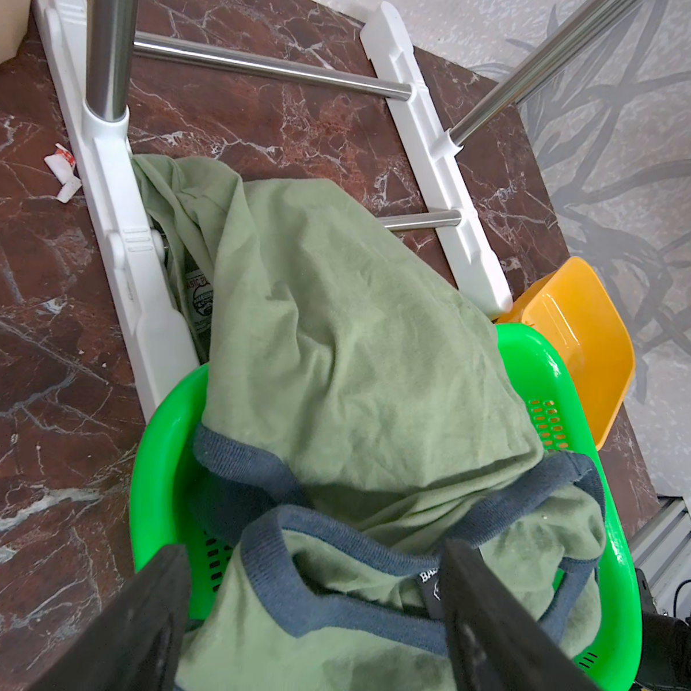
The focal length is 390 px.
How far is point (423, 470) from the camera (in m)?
0.216
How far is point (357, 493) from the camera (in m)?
0.215
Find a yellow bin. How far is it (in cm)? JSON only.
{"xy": [567, 308], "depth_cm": 55.8}
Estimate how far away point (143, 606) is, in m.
0.073
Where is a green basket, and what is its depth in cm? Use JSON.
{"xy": [160, 519], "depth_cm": 16.5}
